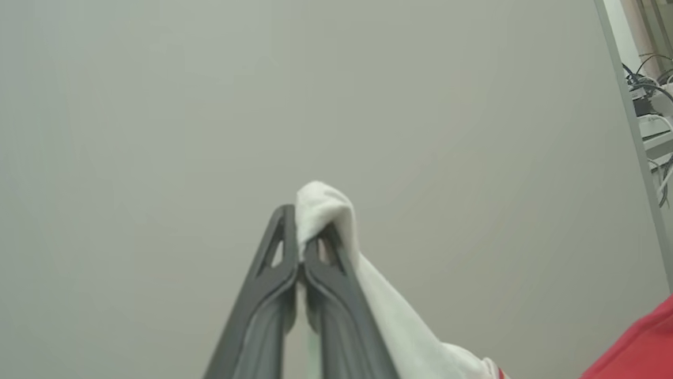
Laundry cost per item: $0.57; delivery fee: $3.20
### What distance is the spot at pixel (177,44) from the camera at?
Around 0.484 metres.

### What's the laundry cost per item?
$0.57 per item

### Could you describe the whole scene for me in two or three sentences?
A dark two-fingered gripper holds up a bit of white cloth, which drapes down toward the lower right. Behind it is a large, plain pale gray surface. Something red shows at the lower right edge, and a tangle of cables and equipment is visible at the upper right.

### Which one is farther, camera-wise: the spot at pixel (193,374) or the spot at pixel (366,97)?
Probably the spot at pixel (366,97).

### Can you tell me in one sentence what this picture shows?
A dark gray gripper pinches a piece of white fabric in front of a plain pale gray surface.

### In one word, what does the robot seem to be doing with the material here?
Lifting

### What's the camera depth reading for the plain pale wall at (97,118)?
Looks like 0.439 metres.

